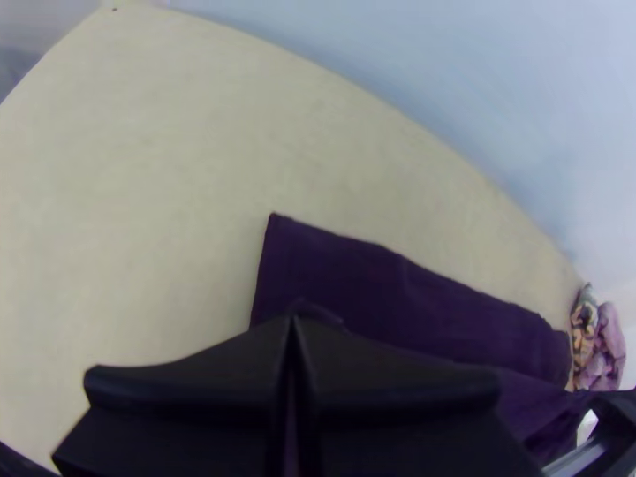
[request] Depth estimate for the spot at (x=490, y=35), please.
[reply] 247 mm
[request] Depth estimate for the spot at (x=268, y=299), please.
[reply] 215 mm
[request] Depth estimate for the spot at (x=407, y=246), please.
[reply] 294 mm
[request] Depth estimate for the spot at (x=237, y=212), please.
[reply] 228 mm
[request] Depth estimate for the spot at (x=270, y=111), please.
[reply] 271 mm
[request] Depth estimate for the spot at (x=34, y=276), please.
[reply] 145 mm
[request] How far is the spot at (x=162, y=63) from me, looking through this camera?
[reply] 237 mm
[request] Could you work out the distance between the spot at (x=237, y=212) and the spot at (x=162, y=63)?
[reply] 179 mm
